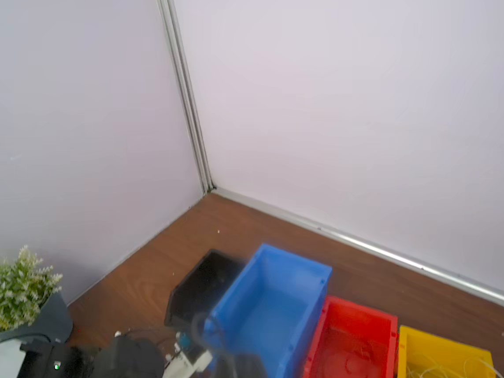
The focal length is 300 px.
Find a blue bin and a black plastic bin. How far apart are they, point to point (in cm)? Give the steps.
Blue bin: pixel (265, 313), depth ≈ 64.3 cm
Black plastic bin: pixel (195, 297), depth ≈ 69.3 cm
Difference across the image ≈ 15.9 cm
Depth difference = 69.3 - 64.3 = 5.0 cm
Straight-line distance = √(difference across the image² + depth difference²) = √(15.9² + 5.0²) = 16.7 cm
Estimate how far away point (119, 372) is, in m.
0.33
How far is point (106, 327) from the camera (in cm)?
67.2
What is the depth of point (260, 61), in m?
0.67
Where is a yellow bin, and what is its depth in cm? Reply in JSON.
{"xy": [427, 350], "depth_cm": 46.9}
